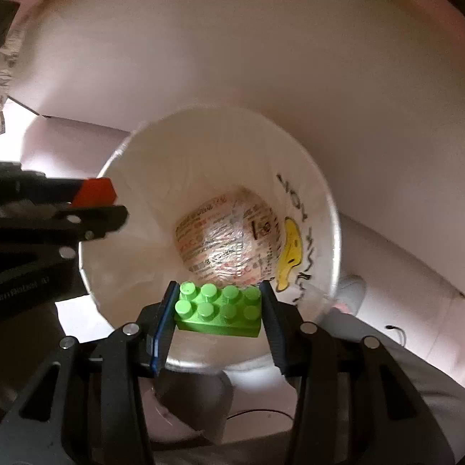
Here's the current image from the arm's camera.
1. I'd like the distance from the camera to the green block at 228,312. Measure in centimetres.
~9.6 centimetres.
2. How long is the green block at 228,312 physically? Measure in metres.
~0.040 metres.
